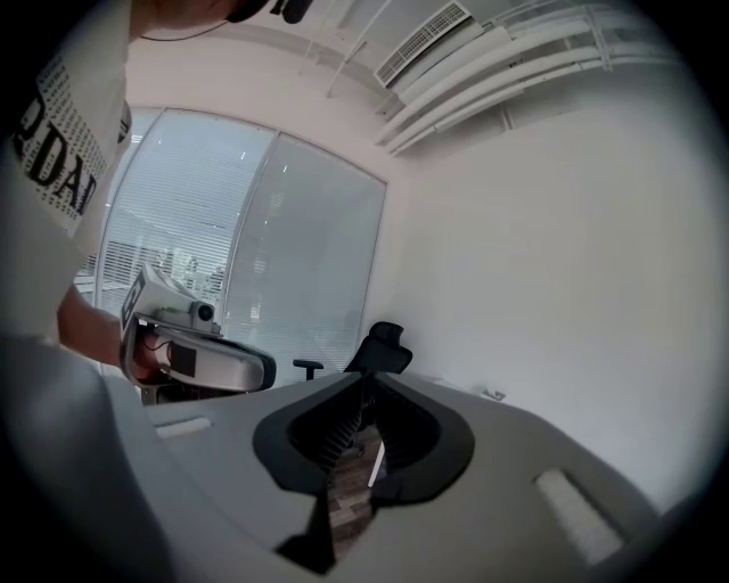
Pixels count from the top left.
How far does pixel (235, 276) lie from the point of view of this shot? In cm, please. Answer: About 99.4 cm
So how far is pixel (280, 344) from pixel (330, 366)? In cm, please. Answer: About 47.0 cm
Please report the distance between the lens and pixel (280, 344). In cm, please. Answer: About 117.9 cm
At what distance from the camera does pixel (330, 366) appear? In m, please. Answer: About 1.394 m
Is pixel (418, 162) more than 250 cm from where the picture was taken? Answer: No
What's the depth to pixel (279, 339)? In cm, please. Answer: About 117.3 cm
